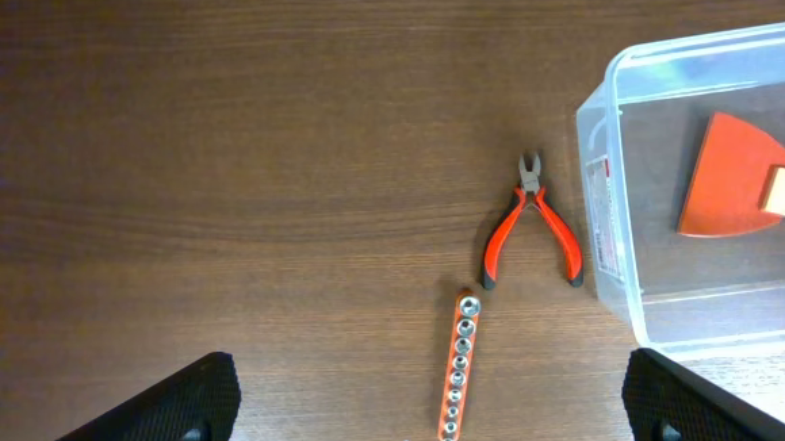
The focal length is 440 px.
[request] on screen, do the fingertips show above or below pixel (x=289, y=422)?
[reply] above
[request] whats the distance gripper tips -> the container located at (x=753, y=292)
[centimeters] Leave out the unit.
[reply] 36.5
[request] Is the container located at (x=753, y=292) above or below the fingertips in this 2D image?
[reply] above
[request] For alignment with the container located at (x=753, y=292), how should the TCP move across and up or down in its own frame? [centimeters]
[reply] 25.7 to the right, 13.7 down
